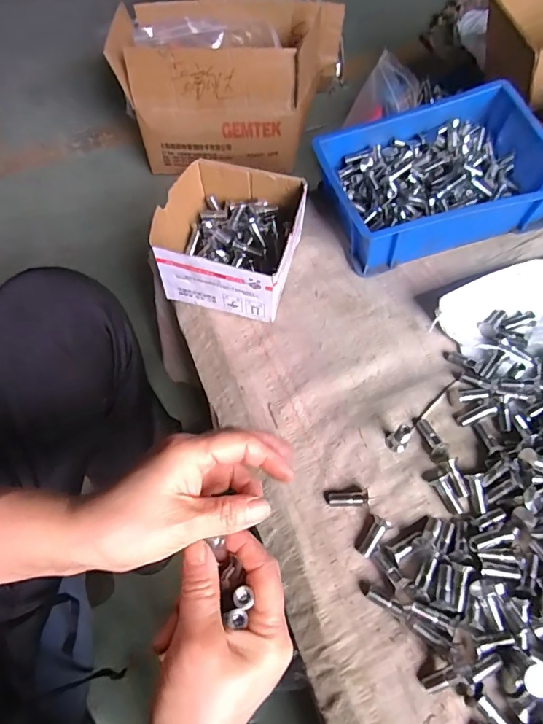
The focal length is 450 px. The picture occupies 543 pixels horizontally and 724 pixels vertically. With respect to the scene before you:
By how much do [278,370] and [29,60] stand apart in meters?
1.48

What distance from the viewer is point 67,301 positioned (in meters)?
0.40

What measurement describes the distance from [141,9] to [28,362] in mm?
1003

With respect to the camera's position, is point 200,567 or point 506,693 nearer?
point 200,567

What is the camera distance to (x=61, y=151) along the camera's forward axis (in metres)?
1.20

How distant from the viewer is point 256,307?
483 mm

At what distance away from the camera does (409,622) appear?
35.7 cm

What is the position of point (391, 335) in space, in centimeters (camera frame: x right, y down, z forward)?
(13.4, -2.9, 49.9)

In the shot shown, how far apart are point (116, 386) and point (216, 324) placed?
0.432ft

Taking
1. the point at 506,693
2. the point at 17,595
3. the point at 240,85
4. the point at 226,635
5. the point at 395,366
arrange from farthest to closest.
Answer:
1. the point at 240,85
2. the point at 395,366
3. the point at 17,595
4. the point at 506,693
5. the point at 226,635

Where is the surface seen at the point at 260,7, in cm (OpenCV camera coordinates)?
(-2.4, -78.5, 99.2)

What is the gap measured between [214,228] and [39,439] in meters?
0.29

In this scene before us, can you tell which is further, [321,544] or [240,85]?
[240,85]

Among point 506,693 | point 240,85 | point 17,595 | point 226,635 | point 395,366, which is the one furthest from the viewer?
point 240,85

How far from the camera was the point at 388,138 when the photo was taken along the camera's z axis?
1.829 feet

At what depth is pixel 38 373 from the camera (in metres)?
0.38

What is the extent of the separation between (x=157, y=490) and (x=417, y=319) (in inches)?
14.15

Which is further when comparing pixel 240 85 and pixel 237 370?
pixel 240 85

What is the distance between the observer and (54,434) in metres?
0.41

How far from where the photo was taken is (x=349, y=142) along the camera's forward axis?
1.822 ft

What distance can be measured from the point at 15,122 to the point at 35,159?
18.5 centimetres

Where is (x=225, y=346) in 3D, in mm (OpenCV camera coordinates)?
(-49, -17, 488)

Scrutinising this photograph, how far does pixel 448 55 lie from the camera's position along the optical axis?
1.48 metres
